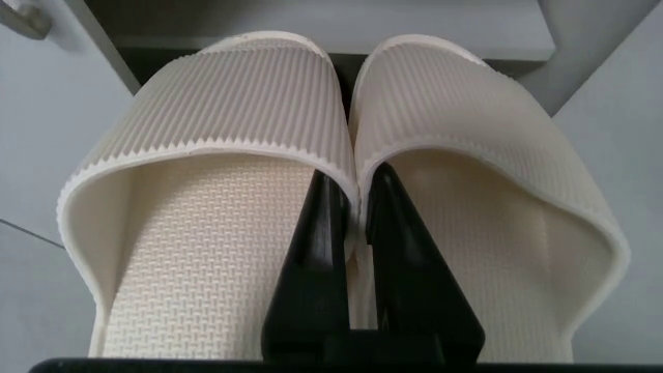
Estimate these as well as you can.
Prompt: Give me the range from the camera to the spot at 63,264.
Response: 0.768m

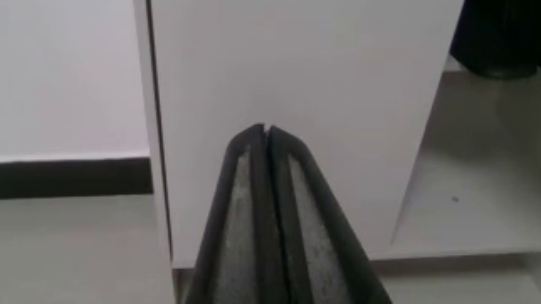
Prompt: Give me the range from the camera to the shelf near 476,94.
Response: 0.830m

